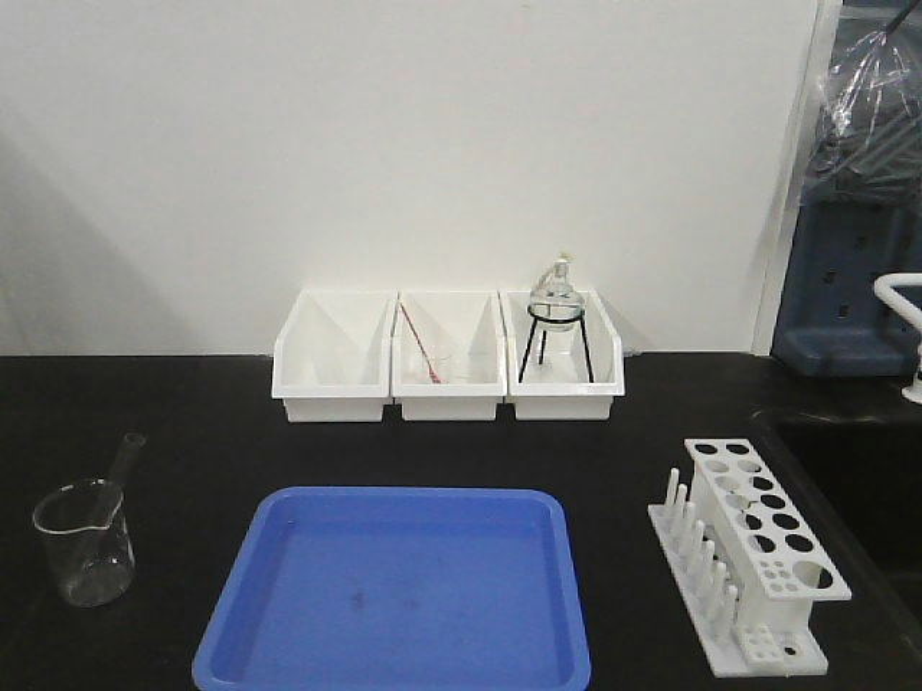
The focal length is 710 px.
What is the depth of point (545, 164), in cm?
104.9
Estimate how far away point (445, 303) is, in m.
1.123
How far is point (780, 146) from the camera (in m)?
1.042
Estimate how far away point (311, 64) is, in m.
0.988
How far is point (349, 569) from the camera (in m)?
0.735
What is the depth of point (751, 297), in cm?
114.7
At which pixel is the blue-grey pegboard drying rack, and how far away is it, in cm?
(859, 220), 106.2 cm
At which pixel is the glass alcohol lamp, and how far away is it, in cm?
(555, 304), 104.1 cm
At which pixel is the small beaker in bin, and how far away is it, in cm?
(432, 366), 106.1 cm
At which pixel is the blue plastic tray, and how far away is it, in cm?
(317, 573), 72.9 cm
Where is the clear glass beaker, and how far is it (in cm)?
(98, 547), 70.9 cm
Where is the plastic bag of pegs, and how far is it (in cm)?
(869, 148), 95.6 cm
